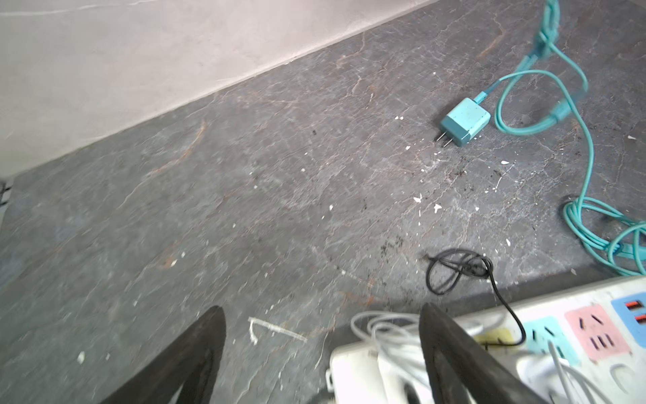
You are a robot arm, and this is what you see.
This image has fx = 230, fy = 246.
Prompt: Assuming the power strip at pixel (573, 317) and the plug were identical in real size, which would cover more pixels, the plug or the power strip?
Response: The power strip

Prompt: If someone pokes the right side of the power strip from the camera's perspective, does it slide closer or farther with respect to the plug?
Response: Closer

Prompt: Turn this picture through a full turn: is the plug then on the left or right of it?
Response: Right

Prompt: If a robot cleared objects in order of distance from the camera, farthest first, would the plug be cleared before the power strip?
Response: Yes

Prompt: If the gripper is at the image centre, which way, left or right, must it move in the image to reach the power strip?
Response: Right

